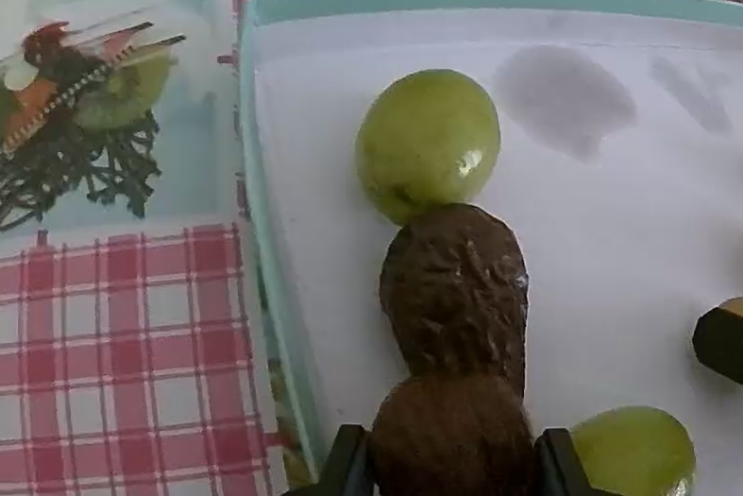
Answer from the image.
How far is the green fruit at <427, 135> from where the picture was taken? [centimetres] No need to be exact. The depth is 14 centimetres.
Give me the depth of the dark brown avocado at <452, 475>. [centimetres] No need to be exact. 10 centimetres.
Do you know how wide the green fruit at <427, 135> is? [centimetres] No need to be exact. Best guess: 4 centimetres.
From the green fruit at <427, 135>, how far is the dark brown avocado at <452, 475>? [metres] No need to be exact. My estimate is 0.08 metres.
